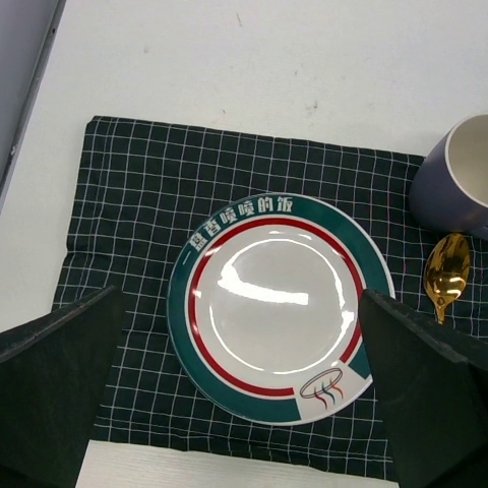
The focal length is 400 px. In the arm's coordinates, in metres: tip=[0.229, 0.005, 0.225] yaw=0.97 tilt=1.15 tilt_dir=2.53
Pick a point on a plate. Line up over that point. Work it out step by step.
Plate: at (272, 273)
Spot straight below the gripper: (241, 331)
Error right in the picture ~ 0.028 m
Error up in the picture ~ 0.052 m
Picture right, in the arm's axes = (cos(yaw), sin(yaw)) = (cos(0.97), sin(0.97)) = (0.565, 0.825)
Picture up, in the arm's axes = (-sin(yaw), cos(yaw)) = (-0.825, 0.565)
Move = error right * picture right + error up * picture up = 0.028 * (0.565, 0.825) + 0.052 * (-0.825, 0.565) = (-0.027, 0.052) m
New position = tip + move = (0.229, 0.005) + (-0.027, 0.052) = (0.202, 0.057) m
Length of the move = sqrt((-0.027)**2 + 0.052**2) = 0.059 m
Already lined up (within 0.02 m)? 0.059 >= 0.02, so no
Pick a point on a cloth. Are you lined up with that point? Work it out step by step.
Cloth: at (153, 180)
Spot straight below the gripper: (241, 331)
Error right in the picture ~ -0.086 m
Error up in the picture ~ 0.140 m
Picture right, in the arm's axes = (cos(yaw), sin(yaw)) = (cos(0.97), sin(0.97)) = (0.565, 0.825)
Picture up, in the arm's axes = (-sin(yaw), cos(yaw)) = (-0.825, 0.565)
Move = error right * picture right + error up * picture up = -0.086 * (0.565, 0.825) + 0.140 * (-0.825, 0.565) = (-0.164, 0.008) m
New position = tip + move = (0.229, 0.005) + (-0.164, 0.008) = (0.065, 0.013) m
Length of the move = sqrt((-0.164)**2 + 0.008**2) = 0.164 m
Lined up (within 0.02 m)? 0.164 >= 0.02, so no
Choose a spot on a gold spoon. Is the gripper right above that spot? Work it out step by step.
Gold spoon: at (448, 261)
Spot straight below the gripper: (241, 331)
Error right in the picture ~ 0.183 m
Error up in the picture ~ 0.061 m
Picture right, in the arm's axes = (cos(yaw), sin(yaw)) = (cos(0.97), sin(0.97)) = (0.565, 0.825)
Picture up, in the arm's axes = (-sin(yaw), cos(yaw)) = (-0.825, 0.565)
Move = error right * picture right + error up * picture up = 0.183 * (0.565, 0.825) + 0.061 * (-0.825, 0.565) = (0.053, 0.185) m
New position = tip + move = (0.229, 0.005) + (0.053, 0.185) = (0.282, 0.190) m
Length of the move = sqrt(0.053**2 + 0.185**2) = 0.192 m
Lined up (within 0.02 m)? 0.192 >= 0.02, so no
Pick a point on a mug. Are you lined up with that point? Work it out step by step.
Mug: at (485, 175)
Spot straight below the gripper: (241, 331)
Error right in the picture ~ 0.204 m
Error up in the picture ~ 0.128 m
Picture right, in the arm's axes = (cos(yaw), sin(yaw)) = (cos(0.97), sin(0.97)) = (0.565, 0.825)
Picture up, in the arm's axes = (-sin(yaw), cos(yaw)) = (-0.825, 0.565)
Move = error right * picture right + error up * picture up = 0.204 * (0.565, 0.825) + 0.128 * (-0.825, 0.565) = (0.010, 0.241) m
New position = tip + move = (0.229, 0.005) + (0.010, 0.241) = (0.239, 0.246) m
Length of the move = sqrt(0.010**2 + 0.241**2) = 0.241 m
Lined up (within 0.02 m)? 0.241 >= 0.02, so no
